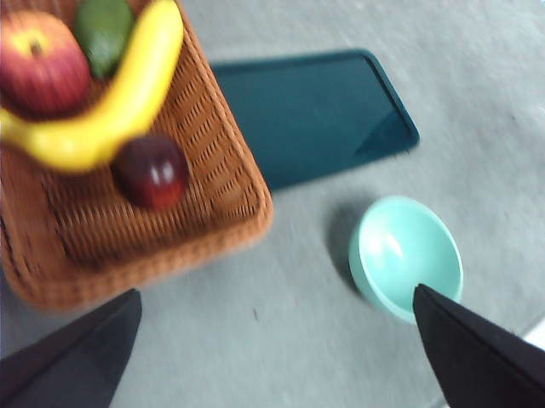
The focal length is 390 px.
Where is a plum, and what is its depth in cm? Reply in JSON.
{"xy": [151, 172], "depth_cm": 30.0}
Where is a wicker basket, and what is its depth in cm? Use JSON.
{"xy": [214, 182], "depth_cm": 36.7}
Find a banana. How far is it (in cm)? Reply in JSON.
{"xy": [111, 93], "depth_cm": 33.4}
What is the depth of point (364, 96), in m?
0.52
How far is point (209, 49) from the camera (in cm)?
45.4
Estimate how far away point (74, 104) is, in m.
0.32
